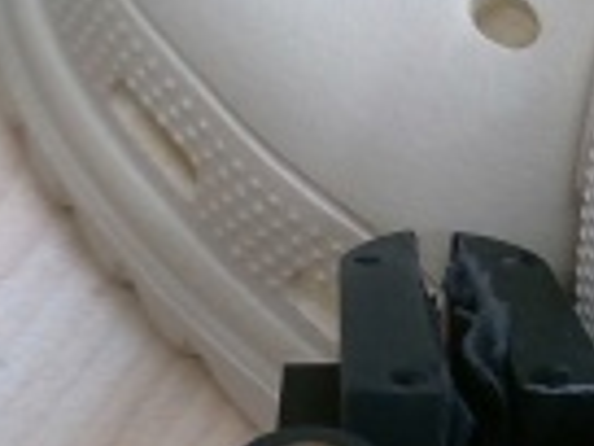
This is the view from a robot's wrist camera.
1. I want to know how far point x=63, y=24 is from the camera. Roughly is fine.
0.14 m
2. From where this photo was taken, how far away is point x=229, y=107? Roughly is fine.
0.12 m
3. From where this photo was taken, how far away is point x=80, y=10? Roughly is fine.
0.13 m
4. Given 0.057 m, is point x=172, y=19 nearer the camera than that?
no
